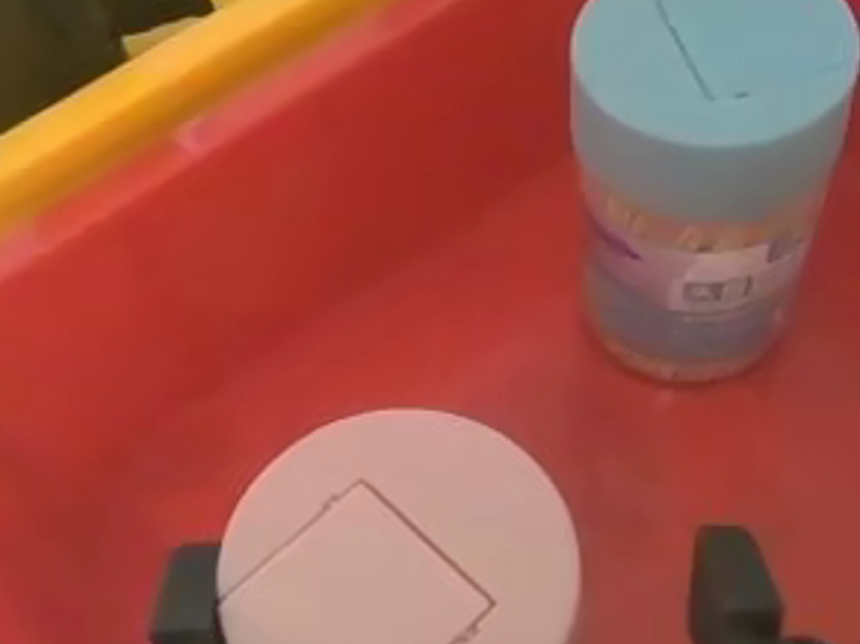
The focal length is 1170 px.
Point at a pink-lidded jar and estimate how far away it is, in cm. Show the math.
Pixel: (397, 607)
Edge pixels: (223, 612), (577, 612)
Apparent span = 577 - 223 = 354 px
Physical span: about 4.8 cm
Distance = focal length * physical span / apparent span = 1170 * 4.8 / 354 = 15.9 cm
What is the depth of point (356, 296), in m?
0.273
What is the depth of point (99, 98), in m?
0.231
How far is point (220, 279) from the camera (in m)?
0.244
